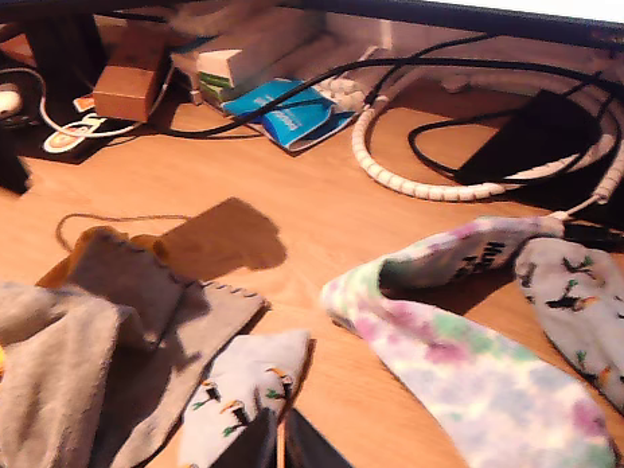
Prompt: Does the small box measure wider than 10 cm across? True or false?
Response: False

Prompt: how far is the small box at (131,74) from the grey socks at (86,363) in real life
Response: 41 cm

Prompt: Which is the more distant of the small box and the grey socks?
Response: The small box

